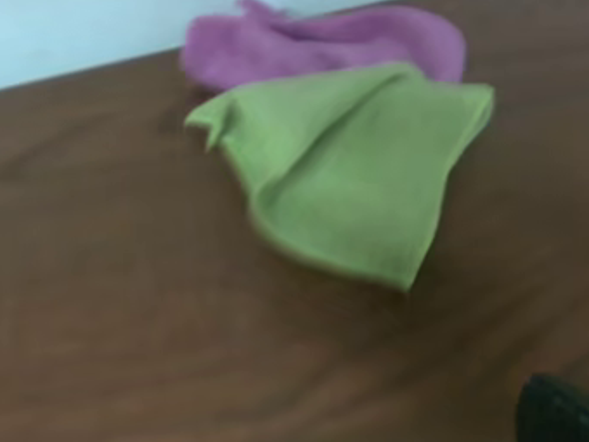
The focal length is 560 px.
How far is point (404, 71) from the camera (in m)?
0.354
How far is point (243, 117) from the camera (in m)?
0.387
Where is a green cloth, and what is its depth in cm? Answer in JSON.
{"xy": [342, 141], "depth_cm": 36.1}
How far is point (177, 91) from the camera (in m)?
0.468
